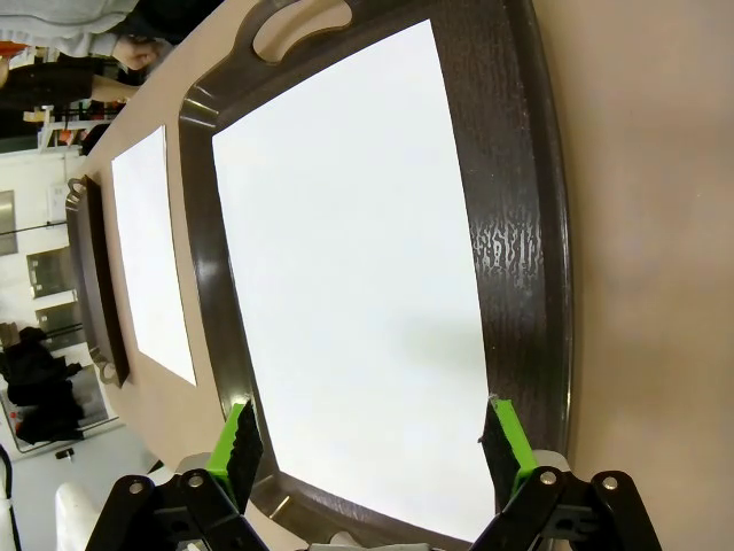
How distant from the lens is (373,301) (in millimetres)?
238

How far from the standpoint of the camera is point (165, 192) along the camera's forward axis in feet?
1.329

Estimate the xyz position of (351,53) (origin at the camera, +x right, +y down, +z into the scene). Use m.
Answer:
(-0.011, -0.134, 0.211)

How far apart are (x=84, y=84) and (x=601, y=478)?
2.653m

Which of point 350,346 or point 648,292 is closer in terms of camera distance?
point 648,292

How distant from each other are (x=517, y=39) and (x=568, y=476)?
16.8 cm

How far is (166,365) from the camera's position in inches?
19.94

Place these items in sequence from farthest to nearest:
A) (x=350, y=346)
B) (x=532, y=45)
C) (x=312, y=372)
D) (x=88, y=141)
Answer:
(x=88, y=141) → (x=312, y=372) → (x=350, y=346) → (x=532, y=45)

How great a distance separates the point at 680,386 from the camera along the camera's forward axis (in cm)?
13.8

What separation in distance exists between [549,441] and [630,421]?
0.041 meters

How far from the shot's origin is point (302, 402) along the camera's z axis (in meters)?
0.304

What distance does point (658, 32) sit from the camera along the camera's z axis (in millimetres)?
115

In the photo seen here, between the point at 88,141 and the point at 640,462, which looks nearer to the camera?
the point at 640,462

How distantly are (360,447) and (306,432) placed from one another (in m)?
0.057

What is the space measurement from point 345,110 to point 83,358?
14.990 feet

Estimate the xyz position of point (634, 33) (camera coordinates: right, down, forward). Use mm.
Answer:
(110, -106, 123)

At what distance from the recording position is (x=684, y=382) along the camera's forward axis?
137mm

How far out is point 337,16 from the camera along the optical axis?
0.688ft

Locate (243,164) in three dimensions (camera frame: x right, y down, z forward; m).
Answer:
(-0.096, -0.093, 0.294)

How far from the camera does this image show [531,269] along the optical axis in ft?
0.564

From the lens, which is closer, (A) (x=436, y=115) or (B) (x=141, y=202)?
(A) (x=436, y=115)

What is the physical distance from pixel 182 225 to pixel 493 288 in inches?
12.79

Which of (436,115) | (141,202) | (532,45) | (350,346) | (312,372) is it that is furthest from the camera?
(141,202)
